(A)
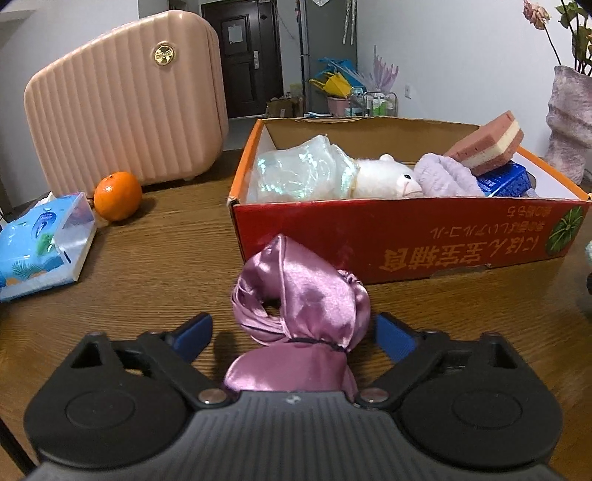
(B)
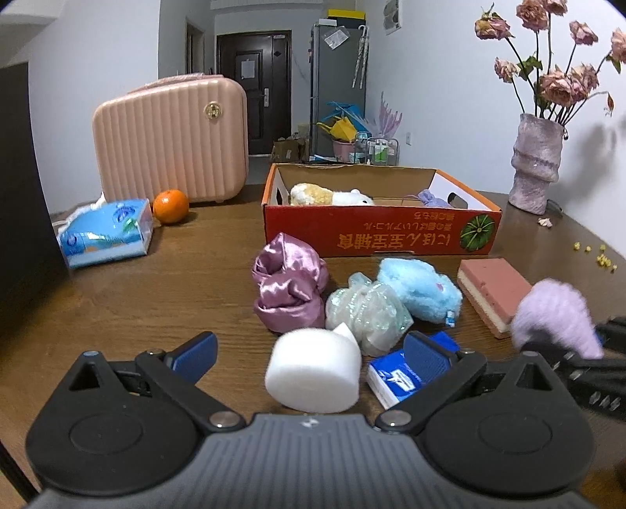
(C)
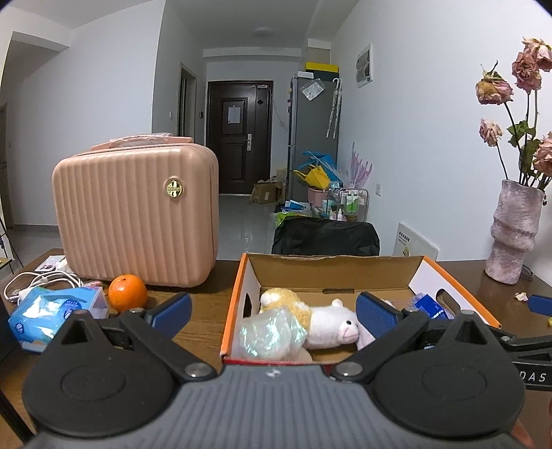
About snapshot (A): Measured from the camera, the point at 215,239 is 241 mm away.
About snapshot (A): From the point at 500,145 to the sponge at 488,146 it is 11 mm.
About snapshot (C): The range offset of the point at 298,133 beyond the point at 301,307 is 2451 mm.
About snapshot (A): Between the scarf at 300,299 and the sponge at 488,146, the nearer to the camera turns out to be the scarf.
